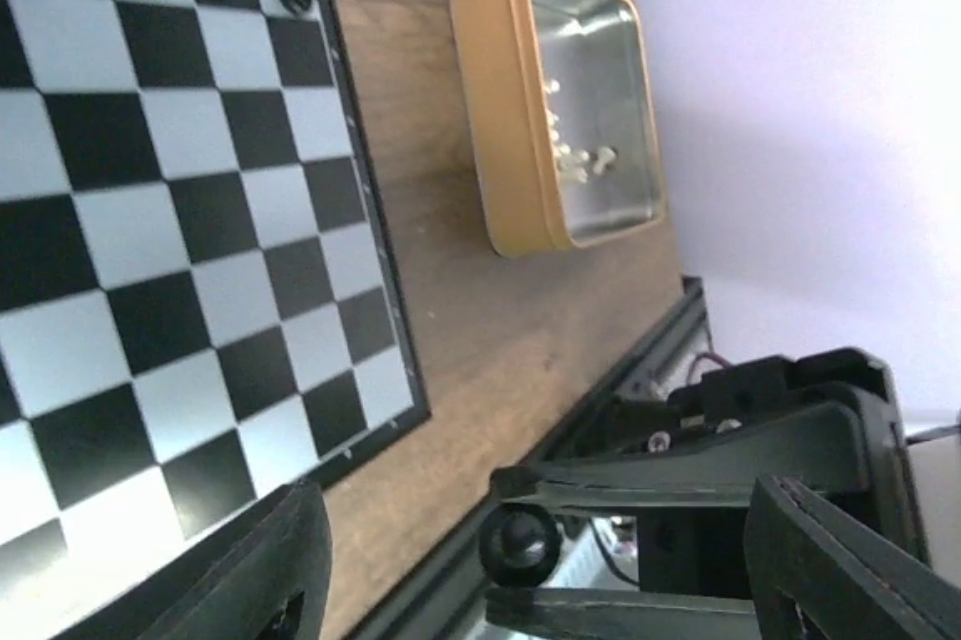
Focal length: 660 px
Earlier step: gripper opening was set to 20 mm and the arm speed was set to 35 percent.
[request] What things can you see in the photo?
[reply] A checkered board, an open metal tin with small pale pieces in it, a wooden tabletop, and black gripper parts.
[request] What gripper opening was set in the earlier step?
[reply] The gripper opening was set to 20 mm.
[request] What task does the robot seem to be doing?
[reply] It seems to be moving game pieces between the checkered board and the metal tin.
[request] How wide must the gripper open to fit around the pawn at x=527, y=542, in cm? Format: JSON
[reply] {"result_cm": 1.5}
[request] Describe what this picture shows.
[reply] A tilted view of a black and white checkered board on a wooden table, with an open yellowish tin holding small pale pieces beyond it and black robot parts in the foreground.
